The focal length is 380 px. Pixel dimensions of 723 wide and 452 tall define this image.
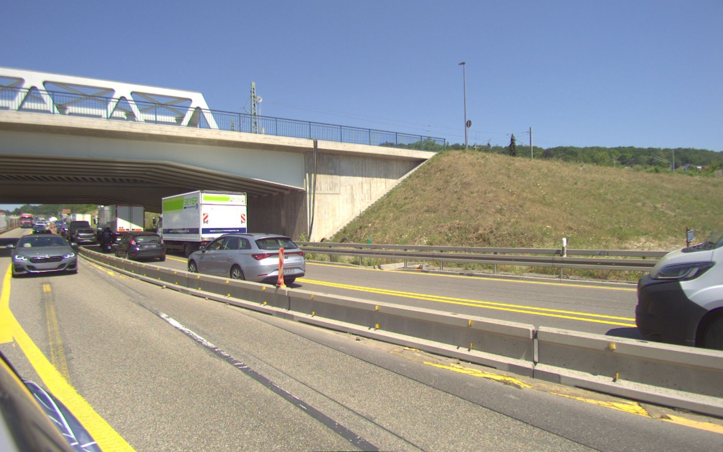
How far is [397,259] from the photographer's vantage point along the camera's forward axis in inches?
582

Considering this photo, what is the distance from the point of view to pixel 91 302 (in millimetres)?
8170

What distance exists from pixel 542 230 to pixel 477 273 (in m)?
7.82

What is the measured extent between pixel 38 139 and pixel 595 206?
34516 mm

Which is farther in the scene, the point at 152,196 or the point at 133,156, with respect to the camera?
the point at 152,196

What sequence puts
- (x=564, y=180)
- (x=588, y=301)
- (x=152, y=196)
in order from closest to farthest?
(x=588, y=301)
(x=564, y=180)
(x=152, y=196)

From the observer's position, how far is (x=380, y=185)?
30.6 meters

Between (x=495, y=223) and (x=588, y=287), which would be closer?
(x=588, y=287)

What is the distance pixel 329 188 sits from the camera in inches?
1124

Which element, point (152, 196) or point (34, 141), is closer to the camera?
point (34, 141)

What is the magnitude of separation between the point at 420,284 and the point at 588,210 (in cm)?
1878

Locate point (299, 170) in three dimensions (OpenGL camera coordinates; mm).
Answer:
(-4194, 3990, -28170)

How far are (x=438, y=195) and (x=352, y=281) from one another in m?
14.6

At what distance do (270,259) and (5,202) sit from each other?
191 feet

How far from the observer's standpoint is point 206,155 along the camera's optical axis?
25.3 m

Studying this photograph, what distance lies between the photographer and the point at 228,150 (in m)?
25.7

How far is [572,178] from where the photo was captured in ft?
104

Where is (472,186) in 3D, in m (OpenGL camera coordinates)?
(7.41, 2.38, -23.91)

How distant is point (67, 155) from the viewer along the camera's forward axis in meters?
21.9

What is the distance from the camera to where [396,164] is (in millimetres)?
31343

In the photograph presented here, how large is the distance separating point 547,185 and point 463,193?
8548 mm

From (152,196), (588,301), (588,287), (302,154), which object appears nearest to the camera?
(588,301)

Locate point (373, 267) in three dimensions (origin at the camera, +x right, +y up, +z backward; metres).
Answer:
(0.76, -1.82, -16.37)
